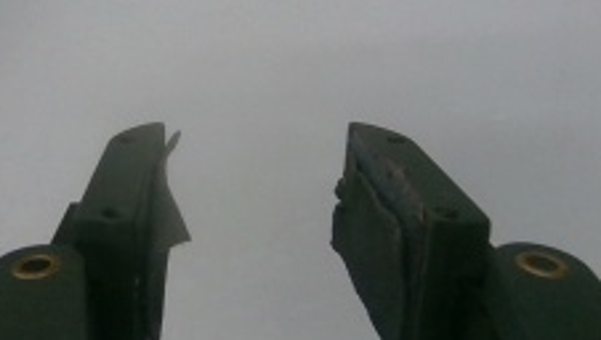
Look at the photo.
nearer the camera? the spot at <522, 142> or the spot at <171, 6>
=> spot at <522, 142>
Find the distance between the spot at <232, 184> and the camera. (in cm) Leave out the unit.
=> 20.7
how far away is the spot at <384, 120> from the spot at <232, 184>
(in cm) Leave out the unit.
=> 5.8
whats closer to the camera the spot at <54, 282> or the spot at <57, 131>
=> spot at <54, 282>
